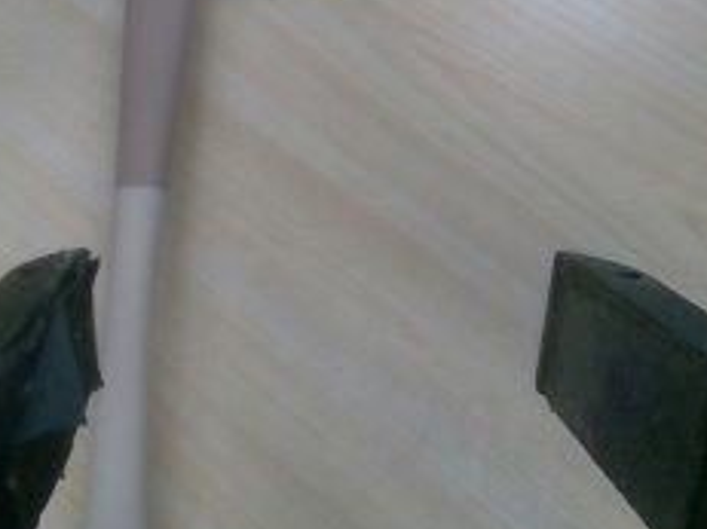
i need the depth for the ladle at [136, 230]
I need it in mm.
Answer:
174
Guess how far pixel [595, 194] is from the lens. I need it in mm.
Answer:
222
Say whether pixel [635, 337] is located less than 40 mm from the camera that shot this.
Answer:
No.
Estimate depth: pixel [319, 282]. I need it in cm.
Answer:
19.7
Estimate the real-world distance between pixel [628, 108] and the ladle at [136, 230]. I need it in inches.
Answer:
6.6
